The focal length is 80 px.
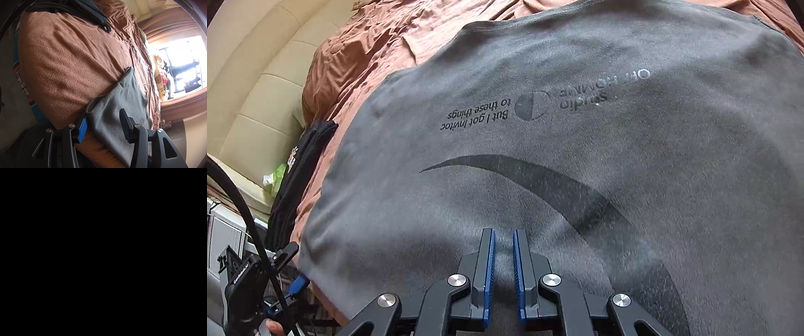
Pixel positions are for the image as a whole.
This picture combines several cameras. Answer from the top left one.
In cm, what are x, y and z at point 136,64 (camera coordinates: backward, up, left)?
(-53.9, 15.0, -24.3)

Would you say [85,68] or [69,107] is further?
[85,68]

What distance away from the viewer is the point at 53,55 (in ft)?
0.32

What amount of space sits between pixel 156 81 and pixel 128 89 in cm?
167.6

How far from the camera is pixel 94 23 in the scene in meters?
0.23

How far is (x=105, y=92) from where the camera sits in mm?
168

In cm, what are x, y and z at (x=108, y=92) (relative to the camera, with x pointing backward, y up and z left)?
(-17.2, -1.8, -1.1)

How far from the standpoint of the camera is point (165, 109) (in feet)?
4.54

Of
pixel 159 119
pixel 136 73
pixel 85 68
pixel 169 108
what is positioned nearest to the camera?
pixel 85 68

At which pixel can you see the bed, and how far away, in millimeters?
(67, 62), 114 millimeters

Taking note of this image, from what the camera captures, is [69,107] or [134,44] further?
[134,44]

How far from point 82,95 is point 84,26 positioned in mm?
204

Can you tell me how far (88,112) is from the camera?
10.2 cm

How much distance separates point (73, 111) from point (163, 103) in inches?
77.45

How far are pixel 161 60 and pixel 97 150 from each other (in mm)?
1872

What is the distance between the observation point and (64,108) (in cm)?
9.5

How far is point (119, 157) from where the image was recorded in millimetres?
122

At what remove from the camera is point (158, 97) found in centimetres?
93.1
